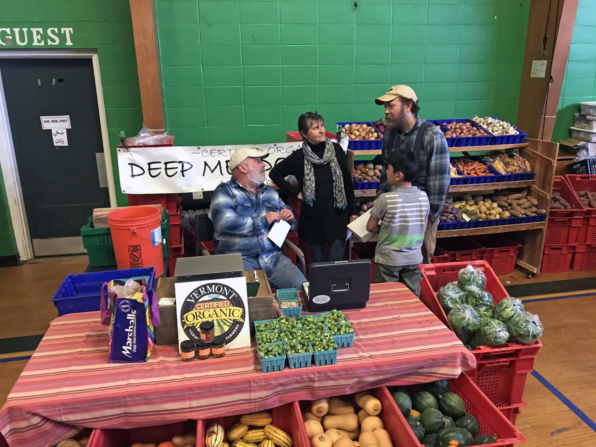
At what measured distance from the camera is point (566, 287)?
192 inches

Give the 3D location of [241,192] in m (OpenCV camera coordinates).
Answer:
(-0.44, -0.24, 3.44)

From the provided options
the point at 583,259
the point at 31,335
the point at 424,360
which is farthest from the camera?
the point at 583,259

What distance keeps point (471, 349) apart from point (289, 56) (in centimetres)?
411

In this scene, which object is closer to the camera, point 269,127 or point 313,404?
point 313,404

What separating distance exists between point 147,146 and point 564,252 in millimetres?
4769

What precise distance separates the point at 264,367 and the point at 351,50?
457 cm

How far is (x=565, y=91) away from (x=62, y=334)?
668cm

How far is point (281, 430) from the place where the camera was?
2.17 metres

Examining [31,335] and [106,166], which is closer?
[31,335]

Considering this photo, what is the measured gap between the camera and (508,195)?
5273 mm

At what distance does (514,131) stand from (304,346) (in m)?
4.22

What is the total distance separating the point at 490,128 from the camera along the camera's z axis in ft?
16.6

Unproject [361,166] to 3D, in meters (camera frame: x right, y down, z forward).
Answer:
(0.68, -0.61, 4.82)

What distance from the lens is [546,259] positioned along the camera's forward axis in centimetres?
527

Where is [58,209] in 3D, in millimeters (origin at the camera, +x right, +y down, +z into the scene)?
(-3016, -172, 5629)

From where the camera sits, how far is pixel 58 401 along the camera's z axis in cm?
187

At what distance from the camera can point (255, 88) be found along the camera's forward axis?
5.42 metres

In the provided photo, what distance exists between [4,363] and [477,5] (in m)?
6.41

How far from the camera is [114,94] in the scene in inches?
204

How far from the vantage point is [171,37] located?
16.7ft

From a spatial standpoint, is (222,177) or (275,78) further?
(275,78)

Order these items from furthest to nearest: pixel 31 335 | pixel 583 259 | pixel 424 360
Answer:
pixel 583 259 → pixel 31 335 → pixel 424 360
